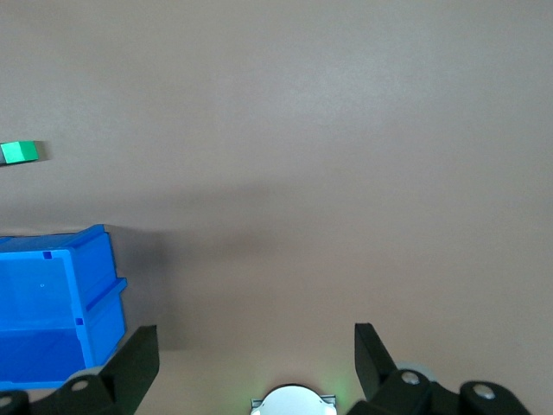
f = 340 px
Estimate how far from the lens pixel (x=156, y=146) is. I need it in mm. The depth is 619 millimetres.
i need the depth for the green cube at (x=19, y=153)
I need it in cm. Looks like 59.2 centimetres.
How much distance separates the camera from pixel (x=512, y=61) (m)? It's 0.562 metres away.
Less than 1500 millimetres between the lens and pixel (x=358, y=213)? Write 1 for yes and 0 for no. 1
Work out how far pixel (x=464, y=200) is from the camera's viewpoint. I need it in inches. Somewhere near 24.4 inches.
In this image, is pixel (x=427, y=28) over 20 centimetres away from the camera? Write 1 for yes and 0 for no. 1
